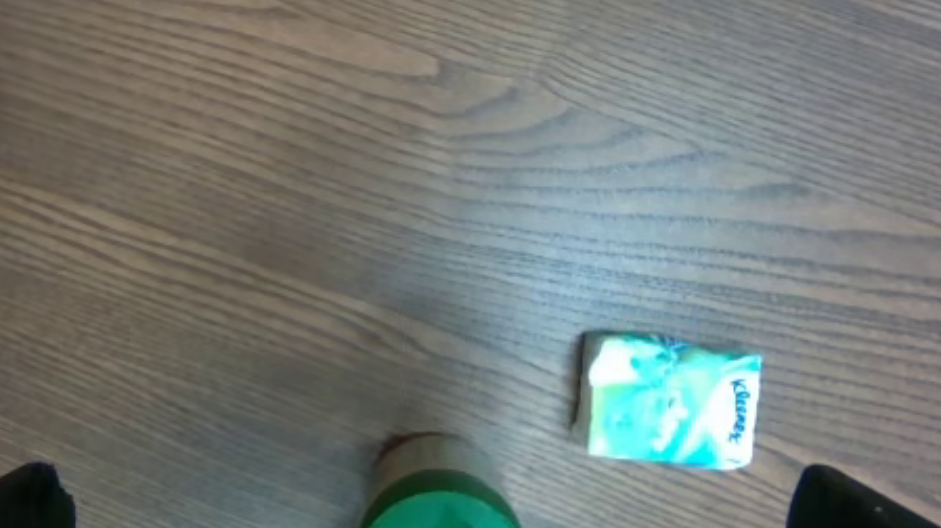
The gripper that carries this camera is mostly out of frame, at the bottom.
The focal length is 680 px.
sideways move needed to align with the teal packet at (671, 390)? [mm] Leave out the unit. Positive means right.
+118
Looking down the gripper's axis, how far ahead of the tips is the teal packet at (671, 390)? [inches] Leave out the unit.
6.7
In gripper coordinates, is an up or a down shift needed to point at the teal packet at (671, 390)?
down
